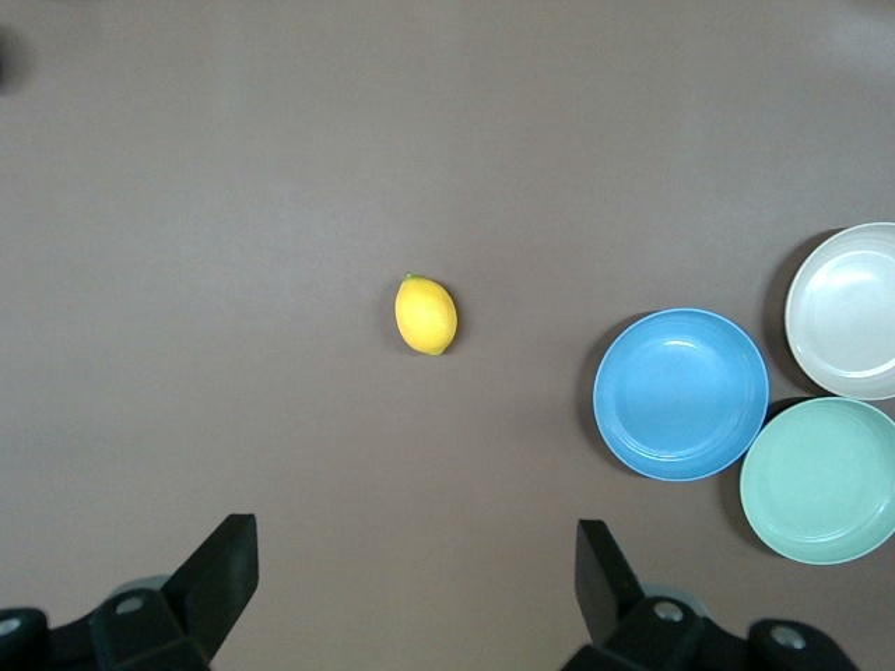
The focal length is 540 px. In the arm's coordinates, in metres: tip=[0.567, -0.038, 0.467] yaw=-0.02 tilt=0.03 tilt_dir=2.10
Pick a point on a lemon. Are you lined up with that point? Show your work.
Lemon: at (424, 304)
Where the gripper would land: (451, 370)
Offset right in the picture ≈ -0.026 m
Offset up in the picture ≈ 0.079 m
Picture right, in the arm's axes = (cos(yaw), sin(yaw)) = (cos(-0.02), sin(-0.02)) = (1.000, -0.020)
Picture up, in the arm's axes = (-sin(yaw), cos(yaw)) = (0.020, 1.000)
Move = offset right * picture right + offset up * picture up = -0.026 * (1.000, -0.020) + 0.079 * (0.020, 1.000) = (-0.024, 0.080) m
Target = tip + move = (0.567, -0.038) + (-0.024, 0.080) = (0.543, 0.042) m
Distance to move = sqrt((-0.024)^2 + 0.080^2) = 0.084 m
Lined up (within 0.02 m)? 0.084 >= 0.02, so no
